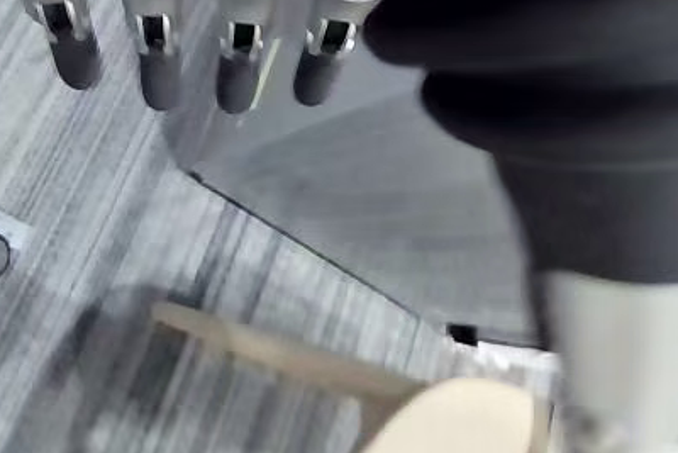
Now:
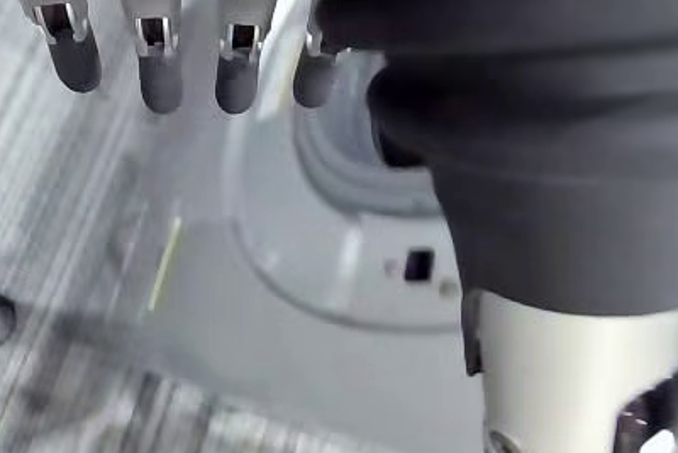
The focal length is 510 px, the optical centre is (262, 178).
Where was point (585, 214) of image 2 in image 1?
on the gripper
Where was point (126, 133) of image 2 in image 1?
[211, 10]
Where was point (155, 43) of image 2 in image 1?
on the gripper
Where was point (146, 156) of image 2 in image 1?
hidden
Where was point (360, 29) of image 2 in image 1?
on the gripper
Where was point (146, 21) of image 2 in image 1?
on the gripper
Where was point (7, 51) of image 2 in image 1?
out of view
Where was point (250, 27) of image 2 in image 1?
on the gripper
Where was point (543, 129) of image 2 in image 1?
on the gripper
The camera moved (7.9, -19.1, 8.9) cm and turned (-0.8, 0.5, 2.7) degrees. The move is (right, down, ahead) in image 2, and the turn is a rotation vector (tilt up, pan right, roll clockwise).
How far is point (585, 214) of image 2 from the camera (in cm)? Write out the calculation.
In image 1: it moves with the camera, so can't triangulate
Depth by eye ~ 7.1 cm
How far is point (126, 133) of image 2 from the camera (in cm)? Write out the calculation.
In image 1: (211, 10)
Lens distortion: small
With the camera's turn undone = (211, 10) rotated by (0.8, -0.5, -2.7) degrees = (198, 5)
Shift in y = 5 - 133 = -128 px
Pixels from centre = 5 - 178 = -173 px
Depth = (focal length * move down - pixels from centre * move ahead) / shift = (510 * (-19.1) - (-173) * 8.9) / (-128) = (-9741 - (-1539.7)) / (-128) = -8201.3 / (-128) = 64.1 cm
